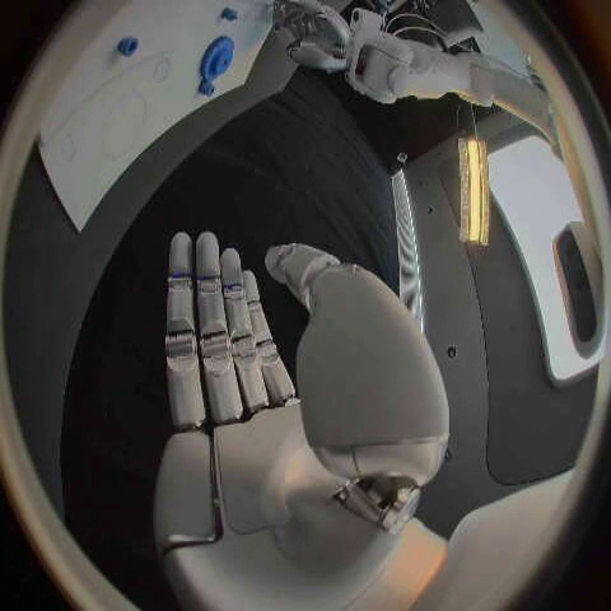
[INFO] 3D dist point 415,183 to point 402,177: 27 cm
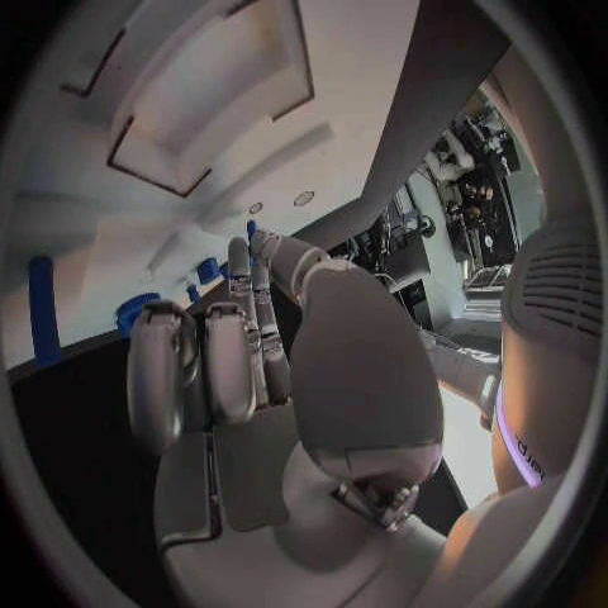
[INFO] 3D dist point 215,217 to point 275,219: 7 cm
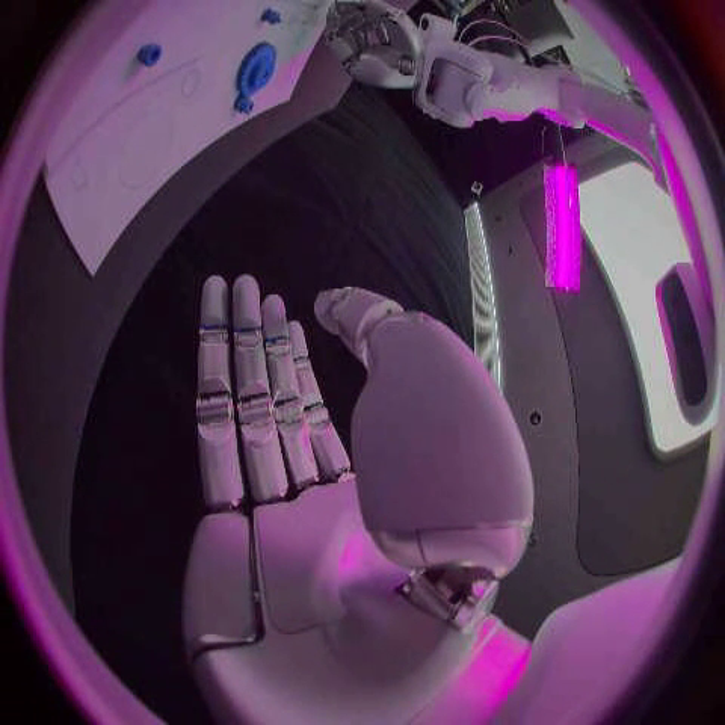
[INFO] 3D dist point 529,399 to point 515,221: 181 cm
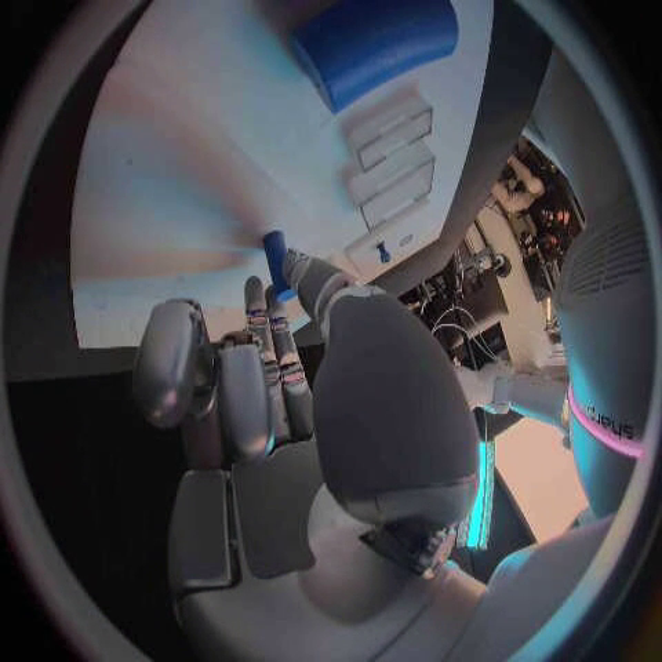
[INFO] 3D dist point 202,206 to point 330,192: 9 cm
